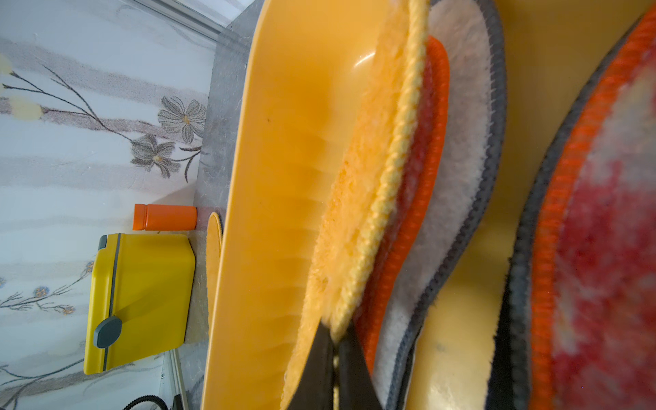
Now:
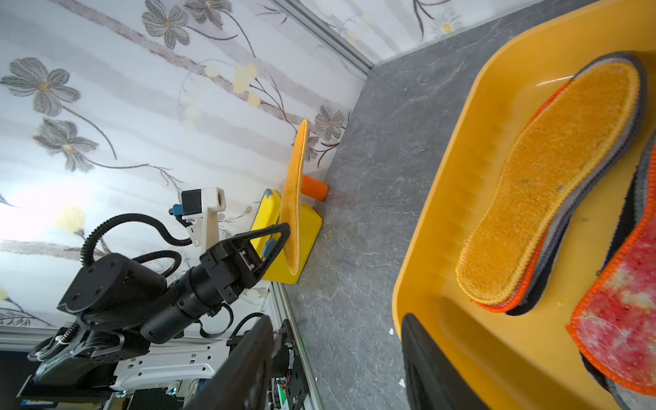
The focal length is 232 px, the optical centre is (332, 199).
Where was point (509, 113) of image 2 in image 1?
[331, 111]
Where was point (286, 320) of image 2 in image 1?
[177, 396]
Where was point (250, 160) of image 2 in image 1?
[61, 200]
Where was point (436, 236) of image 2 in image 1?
[251, 355]
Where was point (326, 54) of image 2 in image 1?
[141, 20]
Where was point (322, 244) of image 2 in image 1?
[198, 294]
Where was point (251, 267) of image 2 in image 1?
moved
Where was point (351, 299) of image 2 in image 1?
hidden
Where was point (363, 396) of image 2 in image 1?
out of view
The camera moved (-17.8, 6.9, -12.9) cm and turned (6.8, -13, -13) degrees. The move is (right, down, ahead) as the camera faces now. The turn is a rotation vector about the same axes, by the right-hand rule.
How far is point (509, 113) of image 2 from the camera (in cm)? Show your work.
Same point in image 1: (331, 111)
Lens distortion: small
Without the rotation = (331, 111) rotated by (-6.8, 13, 13) degrees = (400, 147)
Parallax in x = 400 - 509 = -109 px
Pixels from centre = 400 - 332 = 68 px
Depth = (focal length * move right - pixels from centre * move ahead) / parallax = (232 * (-17.8) - 68 * (-12.9)) / (-109) = (-4129.6 - (-877.2)) / (-109) = -3252.4 / (-109) = 29.8 cm
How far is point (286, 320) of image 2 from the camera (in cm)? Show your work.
Same point in image 1: (177, 396)
Lens distortion: small, but non-square pixels can throw off triangulation
Depth by eye ~ 65.5 cm
